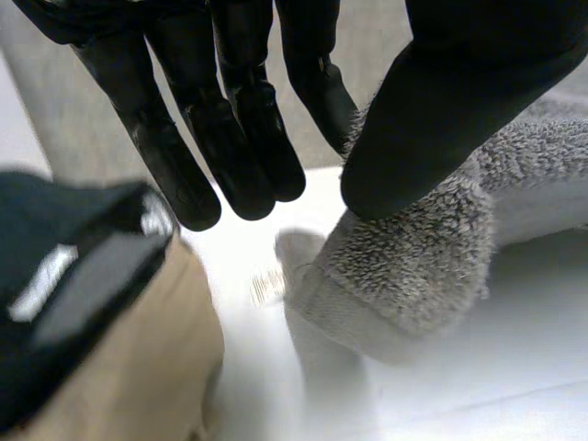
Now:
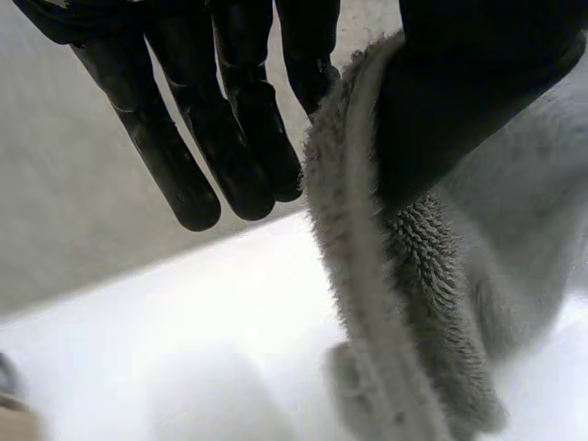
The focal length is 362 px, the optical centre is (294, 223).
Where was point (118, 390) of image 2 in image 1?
[264, 264]
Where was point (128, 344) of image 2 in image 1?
[268, 230]
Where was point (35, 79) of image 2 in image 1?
out of view
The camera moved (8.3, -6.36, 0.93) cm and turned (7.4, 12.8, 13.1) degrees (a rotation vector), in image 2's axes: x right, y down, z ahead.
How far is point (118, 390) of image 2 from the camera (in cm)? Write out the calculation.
In image 1: (264, 264)
Lens distortion: small
Corrected for the turn = (264, 264) rotated by (-7.4, -12.8, -13.1) degrees = (195, 331)
Disparity in x = 195 - 118 = 77 px
Pixels from centre = 195 - 294 = -99 px
Depth = (focal length · move right - pixels from centre · move ahead) / disparity = (362 · 8.3 - (-99) · 0.93) / 77 = (3004.6 - (-92.07)) / 77 = 3096.67 / 77 = 40.2 cm
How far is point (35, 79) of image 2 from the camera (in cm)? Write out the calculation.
In image 1: out of view, so can't triangulate
Depth by eye ≈ 54.0 cm
